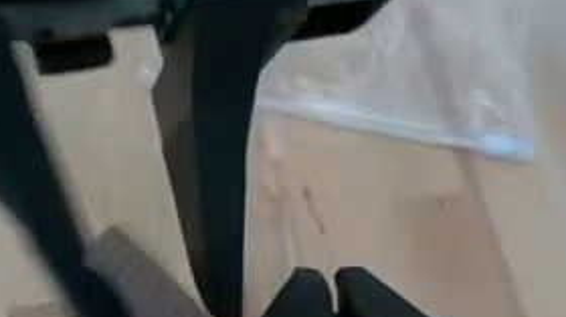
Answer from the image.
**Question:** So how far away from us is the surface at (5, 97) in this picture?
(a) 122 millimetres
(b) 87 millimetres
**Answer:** a

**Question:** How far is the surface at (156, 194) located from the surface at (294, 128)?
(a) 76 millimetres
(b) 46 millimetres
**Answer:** a

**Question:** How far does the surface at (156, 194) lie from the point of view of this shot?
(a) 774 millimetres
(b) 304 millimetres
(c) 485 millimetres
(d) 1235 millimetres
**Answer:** b

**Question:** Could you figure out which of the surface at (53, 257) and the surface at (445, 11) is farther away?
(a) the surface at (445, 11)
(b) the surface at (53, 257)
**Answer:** a

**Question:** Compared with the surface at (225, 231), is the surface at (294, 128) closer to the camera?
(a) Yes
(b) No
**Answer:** b

